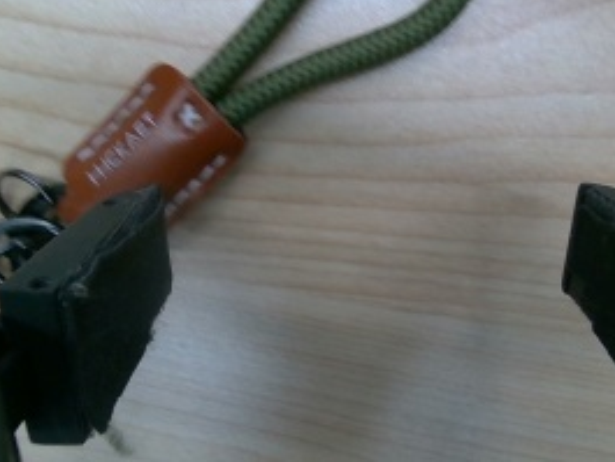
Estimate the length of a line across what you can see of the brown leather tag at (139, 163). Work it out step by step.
True size ≈ 2.3 cm
Edges: (100, 126), (183, 204)
Size in pixels = sqrt((183 - 100)^2 + (204 - 126)^2) = 114 px
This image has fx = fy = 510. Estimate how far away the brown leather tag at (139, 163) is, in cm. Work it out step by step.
Depth = focal length * true size / size in pixels = 510 * 2.3 / 114 = 10.3 cm
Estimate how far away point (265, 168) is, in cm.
11.3
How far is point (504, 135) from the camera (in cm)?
11.4
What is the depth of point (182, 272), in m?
0.116
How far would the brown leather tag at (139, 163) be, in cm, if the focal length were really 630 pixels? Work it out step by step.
Depth = focal length * true size / size in pixels = 630 * 2.3 / 114 = 12.7 cm
